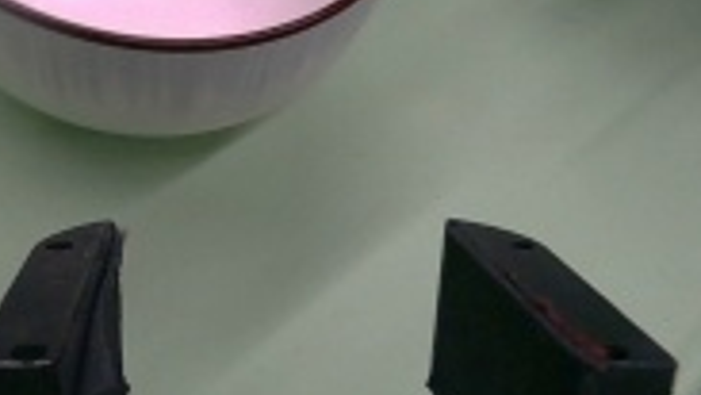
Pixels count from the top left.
Quick check: how far is the point at (423, 327) from the point at (139, 209) (millimetres)? Leave out the unit. Answer: 98
Quick check: how far is the point at (32, 289) from the point at (587, 212) (millimetres)? Leave out the unit. Answer: 250
Quick check: how far is the point at (155, 343) from the point at (484, 327) (millimetres)? Leave out the unit. Answer: 139
Work out how far the point at (691, 366) is from the camera's viewpoint. I need it in millimetres. Leave out the unit. Answer: 283
Looking at this photo, is the point at (484, 327) farther from the camera than the point at (587, 212)? Reply YES or NO. Answer: NO
For this image, determine the depth of the point at (139, 209). I need it in millimetres. Leave out the unit. Answer: 241
Checking: how far is the point at (155, 343) from my camera right now (millimetres)? Leave out the unit. Answer: 215
